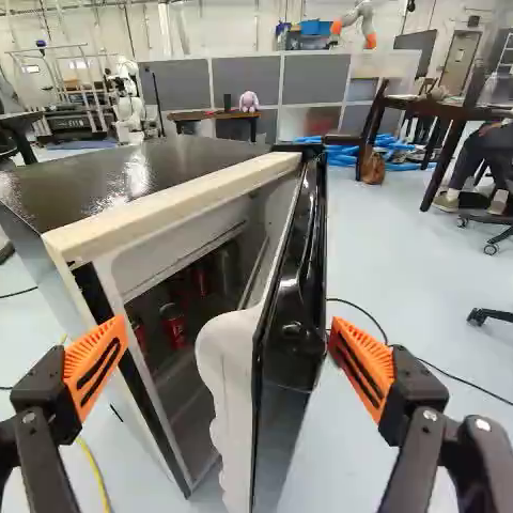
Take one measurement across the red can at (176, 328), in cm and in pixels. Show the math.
Real size: about 10.6 cm
Endpoints: (168, 304), (182, 346)
Apparent size = sqrt((182 - 168)^2 + (346 - 304)^2) = 44 px
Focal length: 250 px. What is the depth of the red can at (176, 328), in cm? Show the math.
Distance = focal length * real size / apparent size = 250 * 10.6 / 44 = 60.2 cm
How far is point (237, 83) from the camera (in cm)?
302.0
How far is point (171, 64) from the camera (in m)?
2.736
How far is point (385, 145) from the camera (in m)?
3.121
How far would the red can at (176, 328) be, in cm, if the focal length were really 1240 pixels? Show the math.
Distance = focal length * real size / apparent size = 1240 * 10.6 / 44 = 298.7 cm
